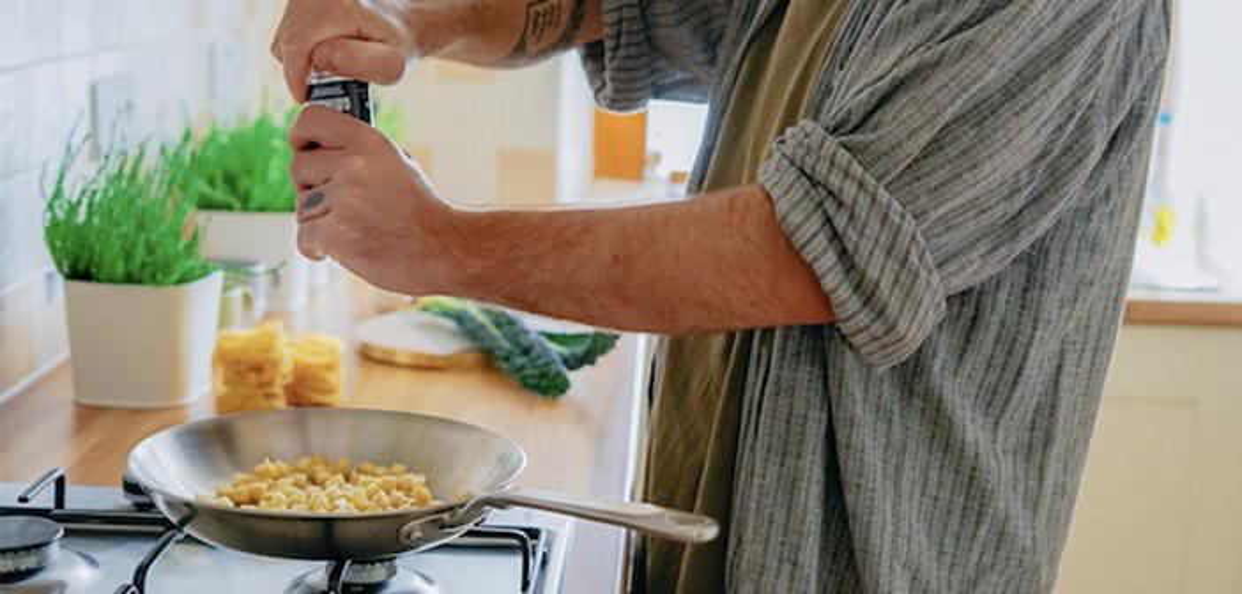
**Who's farther from the camera here, the stainless steel frying pan or the white plant pot located at [142, 342]?
Options: the white plant pot | the stainless steel frying pan**
the white plant pot

**What is the depth value of the leafy green vegetable located at [522, 343]?
Options: 5.40 m | 2.57 m**
2.57 m

**Estimate the true distance between the leafy green vegetable located at [522, 343] and the white plant pot located at [142, 342].
Options: 0.87 m | 0.40 m | 0.59 m**
0.40 m

**Estimate the distance between the camera and point [85, 388].
Options: 2.36 m | 1.30 m**
2.36 m

**Can you see whether point [823, 244] or point [1138, 366] is farther from the camera?
Options: point [823, 244] | point [1138, 366]**
point [1138, 366]

**Could you tell me how far apart the stainless steel frying pan located at [363, 441] and the pan rim located at [310, 513] really are?
Options: 0.16 m | 0.38 m | 0.25 m**
0.25 m

**depth of the pan rim
Options: 1.12 m | 2.80 m | 1.77 m | 0.70 m**
1.77 m

**What distance separates point [579, 230] from the camera?
Options: 1.85 m | 1.05 m**
1.85 m

